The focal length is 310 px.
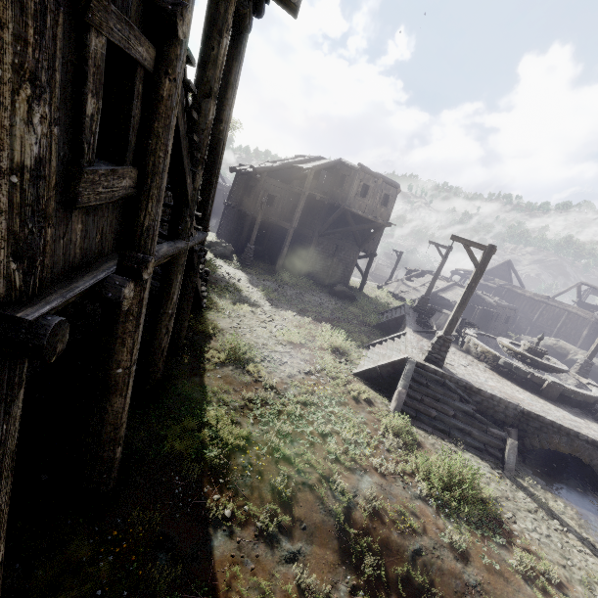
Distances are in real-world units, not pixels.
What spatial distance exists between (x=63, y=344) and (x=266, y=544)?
207 inches

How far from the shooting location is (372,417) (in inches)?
391

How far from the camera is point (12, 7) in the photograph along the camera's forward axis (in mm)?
1672

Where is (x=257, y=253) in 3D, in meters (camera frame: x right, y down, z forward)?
(-3.77, -4.20, 28.72)

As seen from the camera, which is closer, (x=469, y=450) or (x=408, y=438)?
(x=408, y=438)

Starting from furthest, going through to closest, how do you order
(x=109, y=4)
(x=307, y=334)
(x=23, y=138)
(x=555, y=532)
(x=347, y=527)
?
1. (x=307, y=334)
2. (x=555, y=532)
3. (x=347, y=527)
4. (x=109, y=4)
5. (x=23, y=138)

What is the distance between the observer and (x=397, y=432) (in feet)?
31.0

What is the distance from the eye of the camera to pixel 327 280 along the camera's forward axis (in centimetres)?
2737

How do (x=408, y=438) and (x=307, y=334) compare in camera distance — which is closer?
(x=408, y=438)

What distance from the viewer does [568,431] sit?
1037 centimetres

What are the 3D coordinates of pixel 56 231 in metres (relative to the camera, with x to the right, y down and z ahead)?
(-1.93, -0.54, 2.49)

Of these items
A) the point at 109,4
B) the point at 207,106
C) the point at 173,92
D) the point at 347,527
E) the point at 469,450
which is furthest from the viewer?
the point at 469,450

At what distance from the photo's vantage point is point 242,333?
12.5 meters

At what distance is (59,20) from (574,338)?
149 feet

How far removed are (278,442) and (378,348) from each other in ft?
28.3

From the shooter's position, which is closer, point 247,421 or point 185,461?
point 185,461

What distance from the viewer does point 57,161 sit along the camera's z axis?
2333 millimetres

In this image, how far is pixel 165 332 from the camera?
6.91m

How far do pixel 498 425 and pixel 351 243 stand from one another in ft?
62.5

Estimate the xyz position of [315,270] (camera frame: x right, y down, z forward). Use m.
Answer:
(1.39, -2.39, 26.47)

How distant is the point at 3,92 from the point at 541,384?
16926 millimetres

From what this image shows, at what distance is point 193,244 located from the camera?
7.21m

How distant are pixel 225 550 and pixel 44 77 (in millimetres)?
6418
